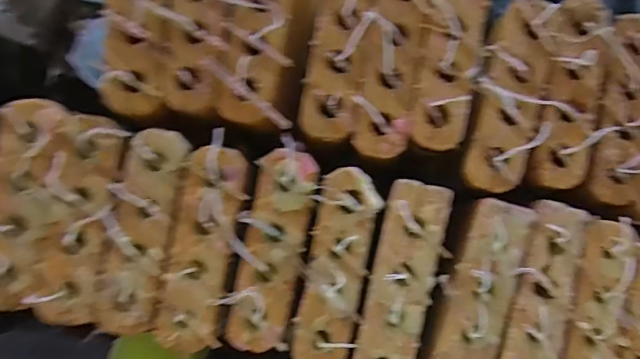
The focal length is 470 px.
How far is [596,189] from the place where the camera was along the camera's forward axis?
36.1cm

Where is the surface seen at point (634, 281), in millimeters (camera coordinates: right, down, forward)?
(258, 84, 341)

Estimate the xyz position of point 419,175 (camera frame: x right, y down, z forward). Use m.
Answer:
(0.096, -0.004, 0.437)

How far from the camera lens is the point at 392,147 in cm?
38.3

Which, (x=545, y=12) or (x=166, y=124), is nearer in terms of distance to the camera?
(x=545, y=12)

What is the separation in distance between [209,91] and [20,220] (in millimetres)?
176

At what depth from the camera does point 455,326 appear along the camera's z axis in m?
0.356

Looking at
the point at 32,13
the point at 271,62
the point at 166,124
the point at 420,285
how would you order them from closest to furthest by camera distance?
the point at 420,285
the point at 271,62
the point at 166,124
the point at 32,13

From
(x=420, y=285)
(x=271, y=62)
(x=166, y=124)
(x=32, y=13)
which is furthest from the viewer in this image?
(x=32, y=13)

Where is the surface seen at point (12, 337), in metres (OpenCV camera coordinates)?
(-0.776, 0.416, 1.340)

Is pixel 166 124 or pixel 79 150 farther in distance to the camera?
pixel 166 124

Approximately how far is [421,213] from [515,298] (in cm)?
10.4

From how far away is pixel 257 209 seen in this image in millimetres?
387

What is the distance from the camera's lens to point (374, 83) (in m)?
0.385

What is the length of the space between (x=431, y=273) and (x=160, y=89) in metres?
0.262

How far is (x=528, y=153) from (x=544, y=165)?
0.061 feet

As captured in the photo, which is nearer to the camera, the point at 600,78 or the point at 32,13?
the point at 600,78

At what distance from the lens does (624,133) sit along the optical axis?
360 millimetres

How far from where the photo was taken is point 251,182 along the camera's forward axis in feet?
1.282

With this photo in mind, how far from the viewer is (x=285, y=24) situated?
0.400 m

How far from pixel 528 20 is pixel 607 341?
0.272 m

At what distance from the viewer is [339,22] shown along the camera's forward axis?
0.396 meters

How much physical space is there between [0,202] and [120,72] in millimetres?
138
